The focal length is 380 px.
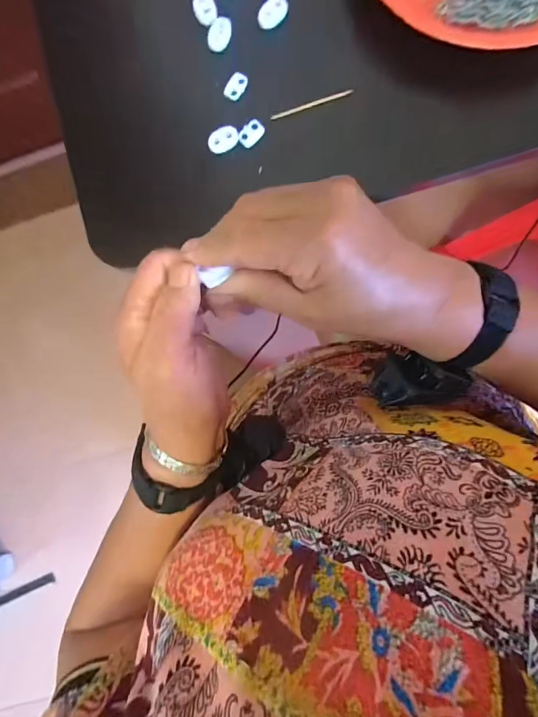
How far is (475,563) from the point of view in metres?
0.162

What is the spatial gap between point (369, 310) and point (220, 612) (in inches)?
6.53

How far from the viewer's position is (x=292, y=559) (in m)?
0.194

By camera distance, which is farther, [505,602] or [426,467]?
[426,467]

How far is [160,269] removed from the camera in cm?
21.0

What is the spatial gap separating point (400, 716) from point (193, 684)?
88 millimetres

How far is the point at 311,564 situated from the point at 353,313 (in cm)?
12.7

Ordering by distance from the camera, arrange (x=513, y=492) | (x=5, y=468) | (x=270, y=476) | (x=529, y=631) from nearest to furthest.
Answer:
1. (x=529, y=631)
2. (x=513, y=492)
3. (x=270, y=476)
4. (x=5, y=468)

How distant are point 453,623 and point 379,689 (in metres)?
0.038

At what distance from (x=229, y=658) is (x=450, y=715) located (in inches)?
3.46

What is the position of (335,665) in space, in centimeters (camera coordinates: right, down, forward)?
(2.8, 12.8, 16.0)

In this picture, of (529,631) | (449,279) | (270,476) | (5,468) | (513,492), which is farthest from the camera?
(5,468)

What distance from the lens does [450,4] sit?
0.268 meters

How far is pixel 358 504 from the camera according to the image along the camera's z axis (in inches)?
7.89

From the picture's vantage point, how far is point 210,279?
208mm

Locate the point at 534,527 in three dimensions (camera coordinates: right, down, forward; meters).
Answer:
(0.115, 0.073, 0.167)

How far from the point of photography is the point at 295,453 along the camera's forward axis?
0.271 m

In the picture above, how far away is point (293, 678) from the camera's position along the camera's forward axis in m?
0.161

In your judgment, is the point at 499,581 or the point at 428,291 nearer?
the point at 499,581

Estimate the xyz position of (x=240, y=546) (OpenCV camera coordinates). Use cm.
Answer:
(-1.6, 10.2, 20.9)

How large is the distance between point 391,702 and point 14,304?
1603mm

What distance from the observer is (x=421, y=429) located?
0.225 meters

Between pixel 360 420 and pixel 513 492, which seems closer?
pixel 513 492
